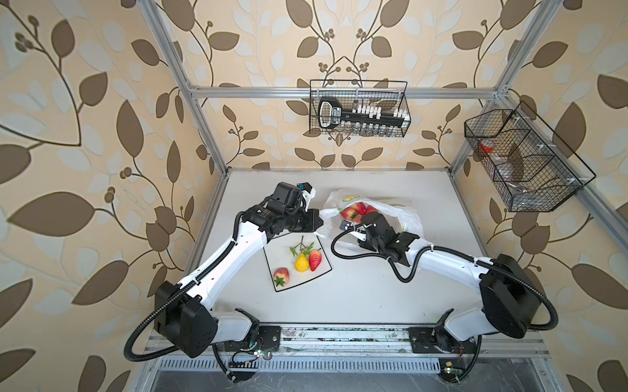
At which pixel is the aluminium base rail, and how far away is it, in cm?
(301, 348), 74.0 cm
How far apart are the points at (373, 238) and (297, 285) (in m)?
0.350
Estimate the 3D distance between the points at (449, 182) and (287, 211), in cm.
91.7
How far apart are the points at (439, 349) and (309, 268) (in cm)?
46.9
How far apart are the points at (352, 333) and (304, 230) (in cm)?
37.8
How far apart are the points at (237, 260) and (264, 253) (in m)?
0.473
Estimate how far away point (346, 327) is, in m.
0.783
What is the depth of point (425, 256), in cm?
56.3
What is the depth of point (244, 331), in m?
0.626
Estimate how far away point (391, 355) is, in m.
0.725
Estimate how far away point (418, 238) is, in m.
0.613
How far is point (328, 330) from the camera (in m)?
0.782
